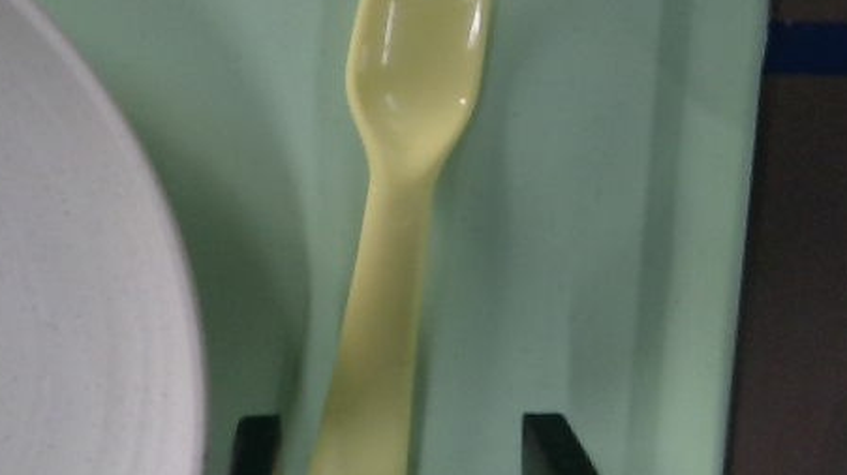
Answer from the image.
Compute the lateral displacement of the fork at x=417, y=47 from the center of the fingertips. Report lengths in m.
Estimate: 0.003 metres right.
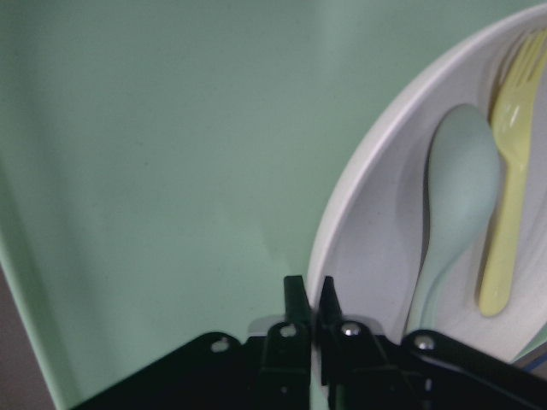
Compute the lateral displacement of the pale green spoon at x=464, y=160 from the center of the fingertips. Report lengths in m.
Estimate: 0.068 metres right.
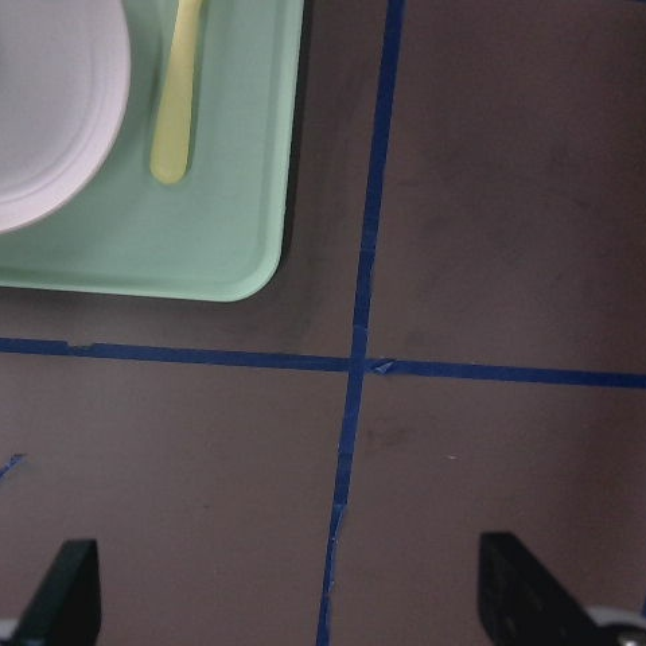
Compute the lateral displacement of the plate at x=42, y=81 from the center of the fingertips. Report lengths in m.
Estimate: 0.128 metres left.
